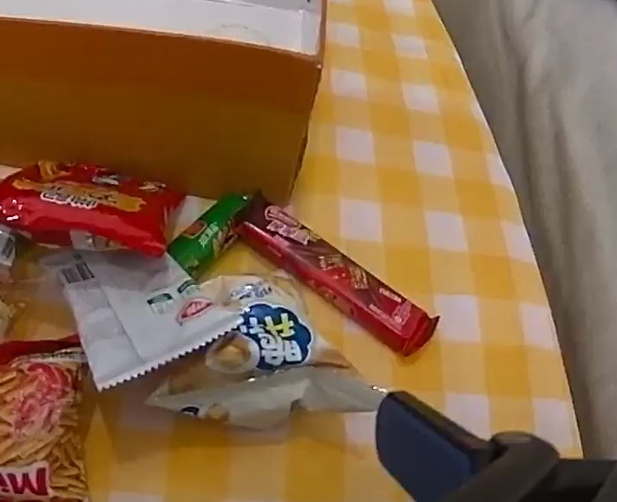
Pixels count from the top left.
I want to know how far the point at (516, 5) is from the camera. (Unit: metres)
0.689

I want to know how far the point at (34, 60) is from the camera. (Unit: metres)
0.306

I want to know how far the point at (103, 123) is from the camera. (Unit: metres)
0.342

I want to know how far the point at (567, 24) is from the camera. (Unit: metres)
0.642

